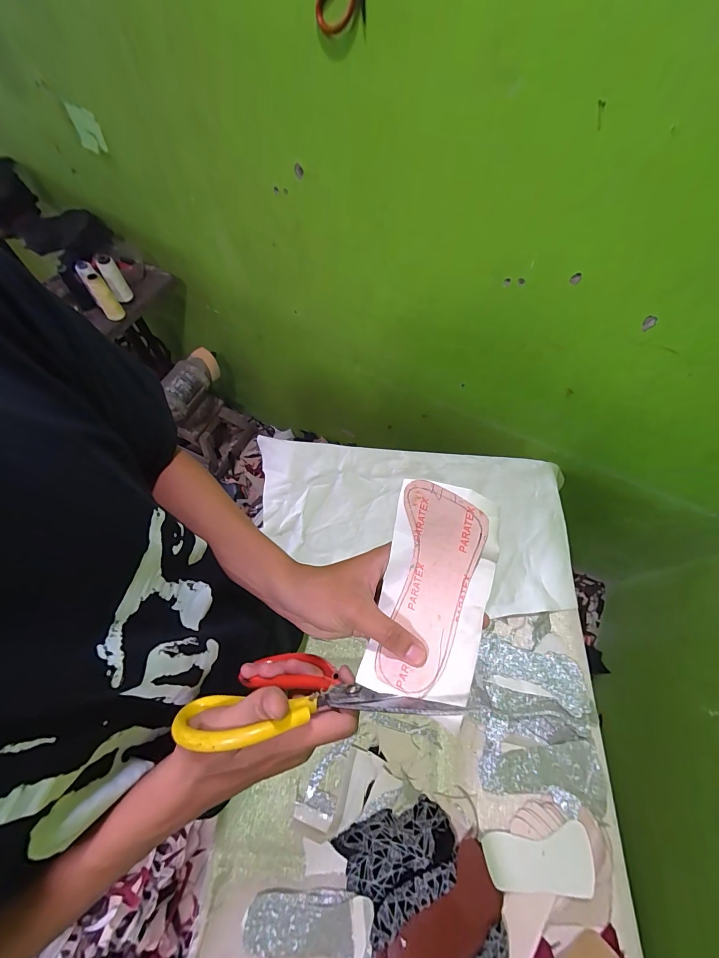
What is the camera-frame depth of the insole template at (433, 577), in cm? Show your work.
Edges: (449, 487), (414, 692)
Real size across the line of sight: about 16.7 cm
Apparent size = sqrt((449 - 414)^2 + (692 - 487)^2) = 208 px
Focal length: about 350 px
Distance from the camera = focal length * real size / apparent size = 350 * 16.7 / 208 = 28.1 cm
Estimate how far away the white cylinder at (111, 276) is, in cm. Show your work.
Edges: (97, 254), (130, 302)
Real size across the line of sight: about 15.7 cm
Apparent size = sqrt((130 - 97)^2 + (302 - 254)^2) = 58 px
Distance from the camera = focal length * real size / apparent size = 350 * 15.7 / 58 = 94.7 cm
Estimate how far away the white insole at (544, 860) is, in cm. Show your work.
Edges: (485, 859), (594, 860)
Real size across the line of sight: about 15.4 cm
Apparent size = sqrt((594 - 485)^2 + (860 - 859)^2) = 109 px
Distance from the camera = focal length * real size / apparent size = 350 * 15.4 / 109 = 49.4 cm
